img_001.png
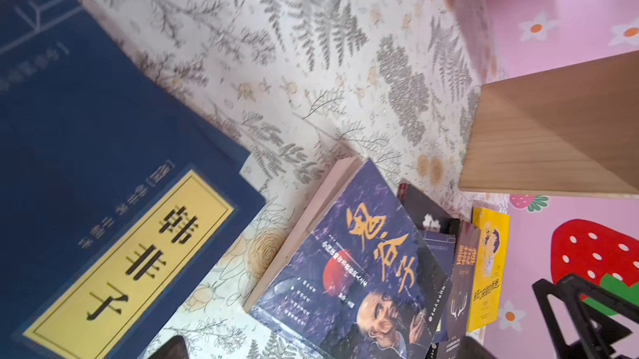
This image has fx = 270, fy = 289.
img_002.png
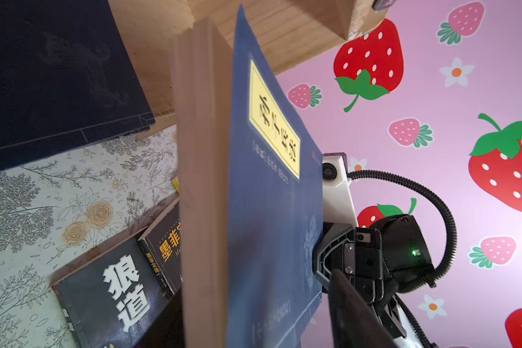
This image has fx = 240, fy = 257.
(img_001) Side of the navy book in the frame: left.
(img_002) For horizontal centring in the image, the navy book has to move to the right.
